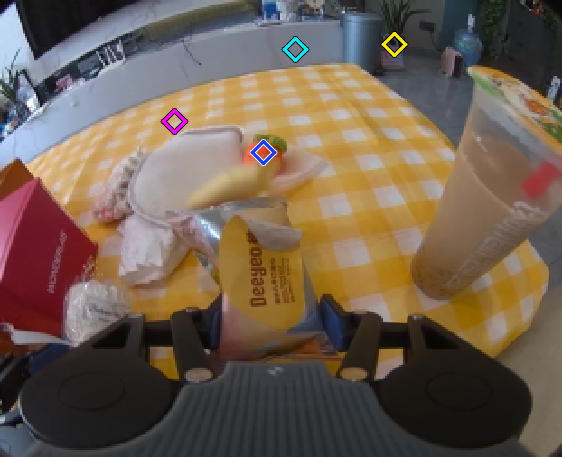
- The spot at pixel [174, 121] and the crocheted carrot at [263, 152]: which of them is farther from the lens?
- The spot at pixel [174, 121].
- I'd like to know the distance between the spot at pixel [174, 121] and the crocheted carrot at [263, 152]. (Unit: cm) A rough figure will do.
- Around 22 centimeters.
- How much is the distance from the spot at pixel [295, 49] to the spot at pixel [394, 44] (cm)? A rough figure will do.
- Around 67 centimeters.
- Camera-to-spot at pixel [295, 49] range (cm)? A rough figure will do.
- Around 130 centimeters.
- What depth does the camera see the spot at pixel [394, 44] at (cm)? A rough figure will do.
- Around 125 centimeters.
